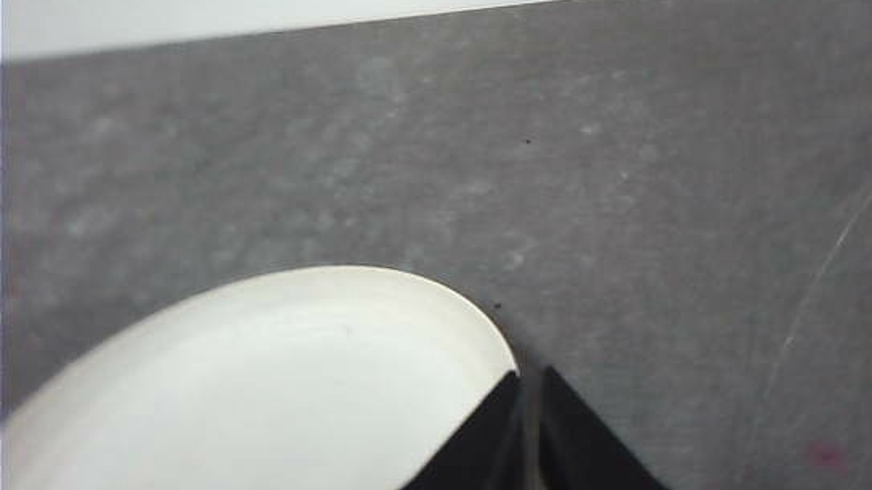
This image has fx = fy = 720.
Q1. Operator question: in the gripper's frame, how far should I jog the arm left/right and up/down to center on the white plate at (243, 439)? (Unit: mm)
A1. 109 millimetres left, then 107 millimetres down

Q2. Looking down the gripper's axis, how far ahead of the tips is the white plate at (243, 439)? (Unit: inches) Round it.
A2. approximately 5 inches

